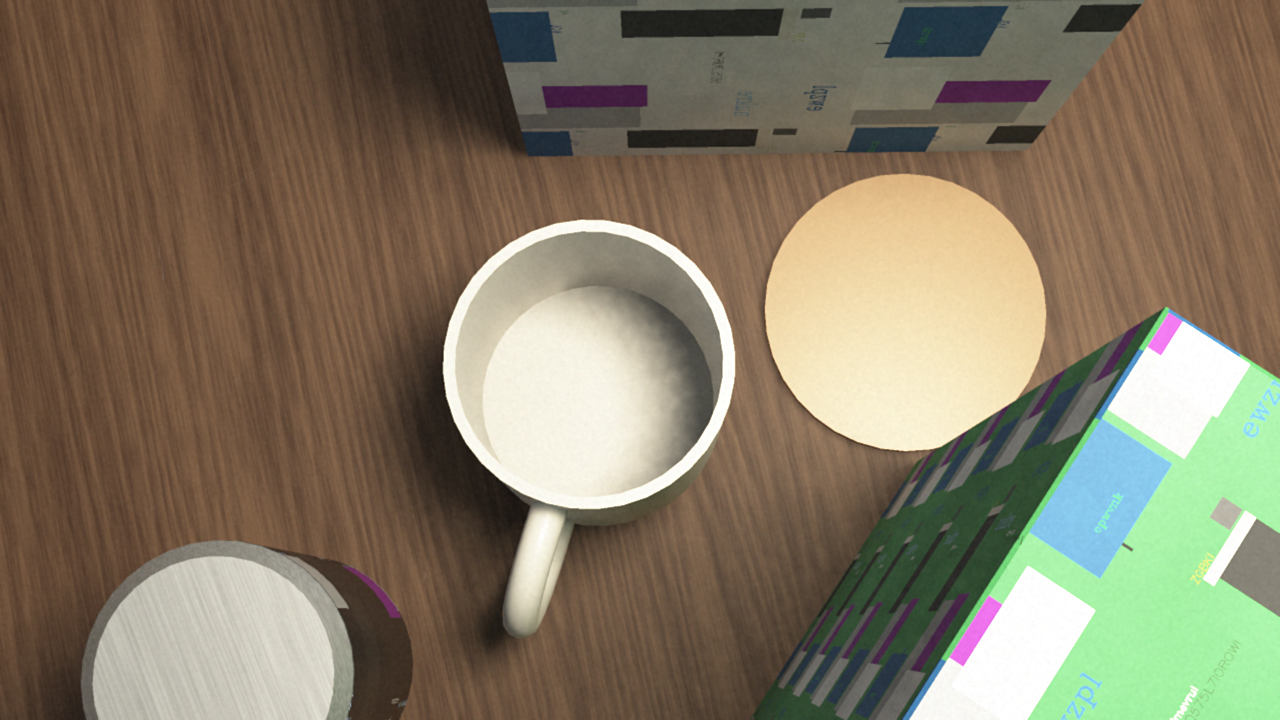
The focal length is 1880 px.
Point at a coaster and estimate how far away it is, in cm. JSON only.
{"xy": [904, 312], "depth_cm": 58.1}
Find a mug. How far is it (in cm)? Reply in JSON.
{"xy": [586, 385], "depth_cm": 57.9}
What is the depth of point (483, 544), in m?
0.576
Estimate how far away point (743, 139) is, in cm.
57.4
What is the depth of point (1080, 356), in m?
0.583
